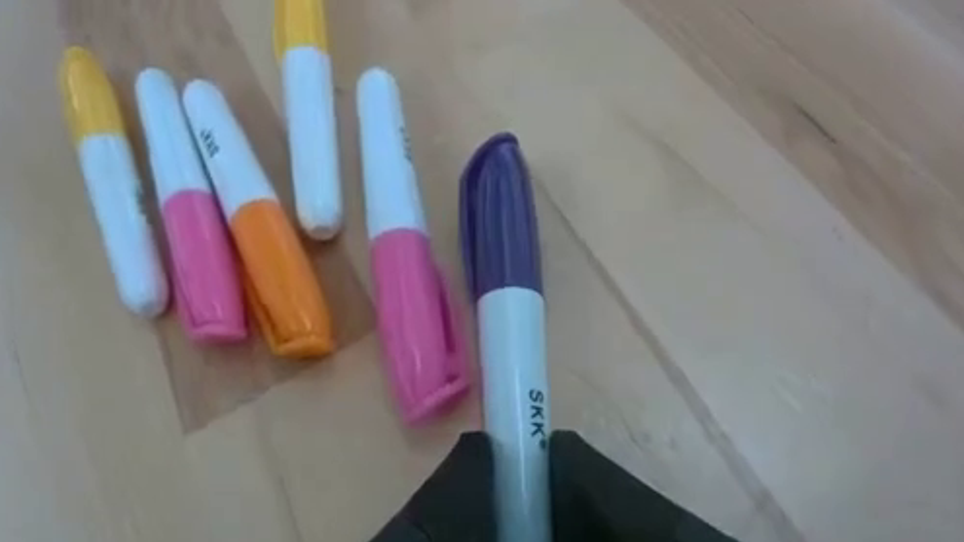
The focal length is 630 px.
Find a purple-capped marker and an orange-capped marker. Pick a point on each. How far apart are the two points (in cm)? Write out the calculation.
Purple-capped marker: pixel (499, 205), depth ≈ 11.6 cm
Orange-capped marker: pixel (283, 285), depth ≈ 12.5 cm
Difference across the image ≈ 4.4 cm
Depth difference = 12.5 - 11.6 = 0.9 cm
Distance = sqrt(difference across the image^2 + depth difference^2) = sqrt(4.4^2 + 0.9^2) = 4.5 cm
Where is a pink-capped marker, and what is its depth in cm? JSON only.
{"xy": [421, 336], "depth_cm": 11.6}
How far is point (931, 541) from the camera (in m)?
0.096
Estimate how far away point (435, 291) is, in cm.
12.1
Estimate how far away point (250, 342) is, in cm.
13.3
